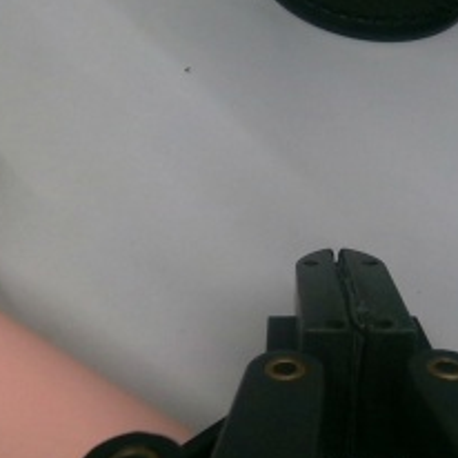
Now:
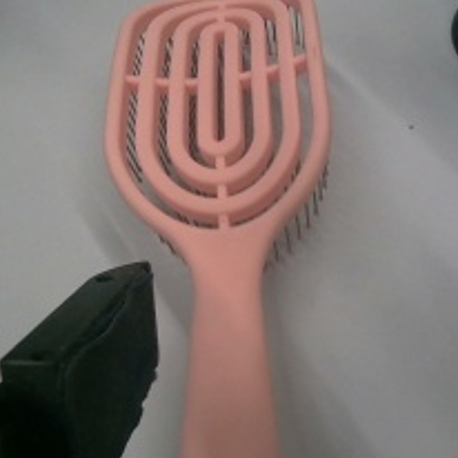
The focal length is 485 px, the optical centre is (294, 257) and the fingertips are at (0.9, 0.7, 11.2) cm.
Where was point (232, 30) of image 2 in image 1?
out of view
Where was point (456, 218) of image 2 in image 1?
[238, 186]
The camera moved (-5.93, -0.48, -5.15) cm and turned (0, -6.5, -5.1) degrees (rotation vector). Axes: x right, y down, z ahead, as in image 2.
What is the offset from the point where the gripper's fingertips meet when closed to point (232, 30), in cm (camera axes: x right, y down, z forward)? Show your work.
Match in image 1: out of view, so can't triangulate
Depth by eye ≈ 17.3 cm
Right of the camera = (x - centre x) * depth / focal length = (232 - 294) * 17.3 / 485 = -2.2 cm
Down from the camera = (y - centre y) * depth / focal length = (30 - 257) * 17.3 / 485 = -8.1 cm
Offset = (right, down, depth) - fingertips = (-2.2, -8.1, 17.3) - (0.9, 0.7, 11.2) = (-3.1, -8.8, 6.1) cm
Would the fingertips close on that exact spot? no
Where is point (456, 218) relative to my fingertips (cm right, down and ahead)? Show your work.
Match in image 1: (238, 186)
Lens distortion: small
Without the rotation = (238, 186) rotated by (0, 6.5, 5.1) degrees = (300, 184)
Parallax in x = 300 - 456 = -156 px
Pixels from centre = 300 - 294 = 6 px
Depth = (focal length * move right - pixels from centre * move ahead) / parallax = (485 * (-5.93) - 6 * (-5.15)) / (-156) = (-2876.05 - (-30.9)) / (-156) = -2845.15 / (-156) = 18.2 cm
Right of the camera = (x - centre x) * depth / focal length = (456 - 294) * 18.2 / 485 = 6.1 cm
Down from the camera = (y - centre y) * depth / focal length = (218 - 257) * 18.2 / 485 = -1.5 cm
Offset = (right, down, depth) - fingertips = (6.1, -1.5, 18.2) - (0.9, 0.7, 11.2) = (5.2, -2.2, 7.0) cm
Would the fingertips close on that exact spot? no
